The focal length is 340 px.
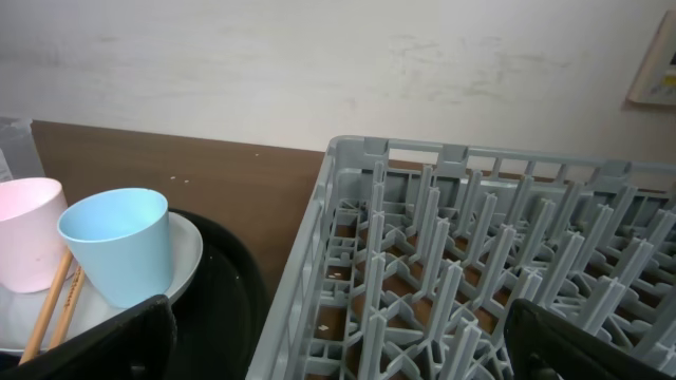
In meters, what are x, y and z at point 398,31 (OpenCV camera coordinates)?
(0.099, -0.245, 0.529)

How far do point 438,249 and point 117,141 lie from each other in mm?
619

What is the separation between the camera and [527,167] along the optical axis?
1.371 ft

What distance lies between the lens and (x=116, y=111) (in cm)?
67.7

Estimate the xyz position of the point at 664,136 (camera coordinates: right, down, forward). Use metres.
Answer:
(0.523, -0.083, 0.539)

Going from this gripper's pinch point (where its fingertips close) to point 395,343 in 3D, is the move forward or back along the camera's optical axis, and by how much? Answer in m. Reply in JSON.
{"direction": "forward", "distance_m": 0.180}

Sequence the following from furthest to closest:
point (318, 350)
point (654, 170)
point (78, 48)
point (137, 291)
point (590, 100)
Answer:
point (78, 48) → point (590, 100) → point (654, 170) → point (137, 291) → point (318, 350)

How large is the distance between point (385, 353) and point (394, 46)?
17.80 inches

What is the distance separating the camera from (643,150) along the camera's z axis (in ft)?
1.821

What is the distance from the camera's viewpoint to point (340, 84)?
58.2cm

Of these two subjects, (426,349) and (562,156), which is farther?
(562,156)

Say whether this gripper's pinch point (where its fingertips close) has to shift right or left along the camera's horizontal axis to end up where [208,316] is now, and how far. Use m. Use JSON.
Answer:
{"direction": "left", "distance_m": 0.111}

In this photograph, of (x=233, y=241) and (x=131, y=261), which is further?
(x=233, y=241)

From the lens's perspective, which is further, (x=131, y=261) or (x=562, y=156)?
(x=562, y=156)

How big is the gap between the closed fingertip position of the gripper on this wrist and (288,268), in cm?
12.6

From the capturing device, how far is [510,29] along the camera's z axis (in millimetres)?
503

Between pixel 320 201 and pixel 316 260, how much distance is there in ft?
0.167

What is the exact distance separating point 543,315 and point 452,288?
16.9cm

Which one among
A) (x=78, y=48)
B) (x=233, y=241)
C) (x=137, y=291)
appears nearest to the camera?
(x=137, y=291)

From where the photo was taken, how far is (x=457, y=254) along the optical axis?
37.4 cm

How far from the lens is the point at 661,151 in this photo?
1.807 ft

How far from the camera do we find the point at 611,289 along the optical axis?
0.248 meters

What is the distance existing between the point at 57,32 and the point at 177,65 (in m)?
0.233

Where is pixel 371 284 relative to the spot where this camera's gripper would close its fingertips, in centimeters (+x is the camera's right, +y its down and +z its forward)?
(2.7, 3.4, 15.5)

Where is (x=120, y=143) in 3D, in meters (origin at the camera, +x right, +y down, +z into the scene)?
(-0.399, -0.086, 0.634)

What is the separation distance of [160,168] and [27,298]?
0.929 ft

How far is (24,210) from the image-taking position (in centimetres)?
31.5
